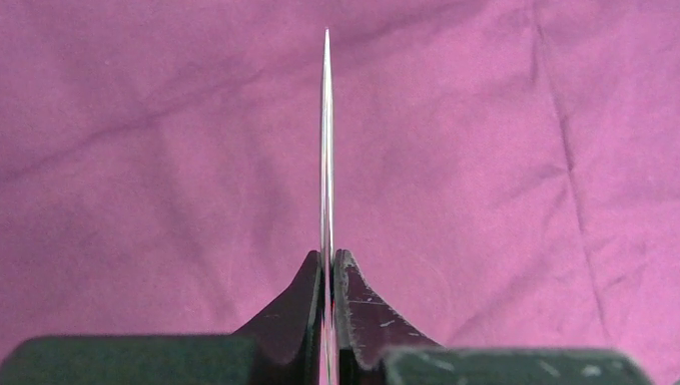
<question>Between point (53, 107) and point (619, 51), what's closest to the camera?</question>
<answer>point (53, 107)</answer>
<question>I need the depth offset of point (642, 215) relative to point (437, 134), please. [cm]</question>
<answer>5.7 cm</answer>
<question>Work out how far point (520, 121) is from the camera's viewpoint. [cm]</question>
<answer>24.2 cm</answer>
